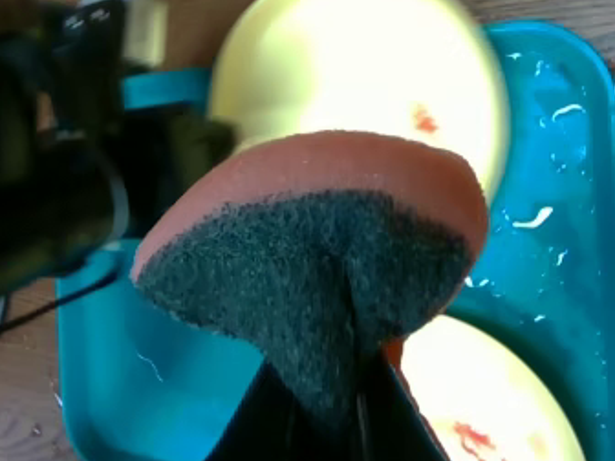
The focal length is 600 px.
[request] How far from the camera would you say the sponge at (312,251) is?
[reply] 8.0 centimeters
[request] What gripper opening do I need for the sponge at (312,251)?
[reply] 3.7 centimeters
